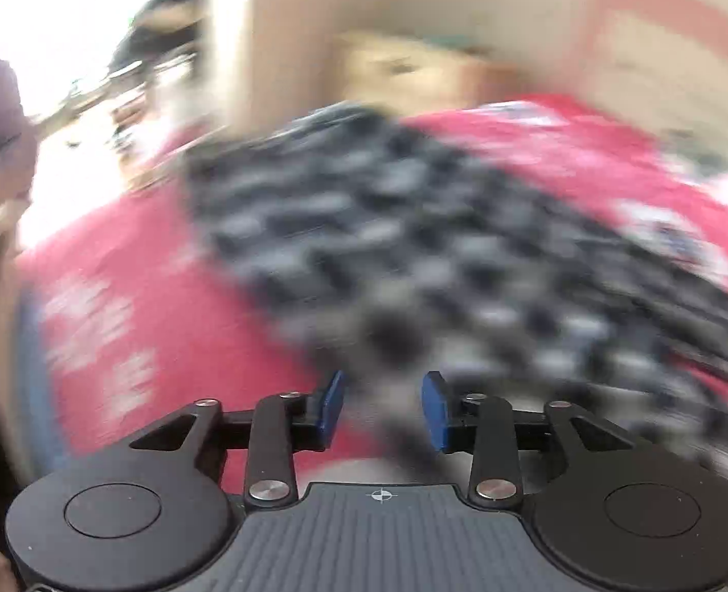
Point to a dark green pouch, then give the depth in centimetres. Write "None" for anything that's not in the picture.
None
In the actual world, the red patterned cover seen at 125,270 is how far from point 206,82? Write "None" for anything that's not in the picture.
139.0 centimetres
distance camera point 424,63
100.5 centimetres
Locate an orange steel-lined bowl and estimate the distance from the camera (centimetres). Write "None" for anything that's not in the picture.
None
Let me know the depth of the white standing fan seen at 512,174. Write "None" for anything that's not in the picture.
None
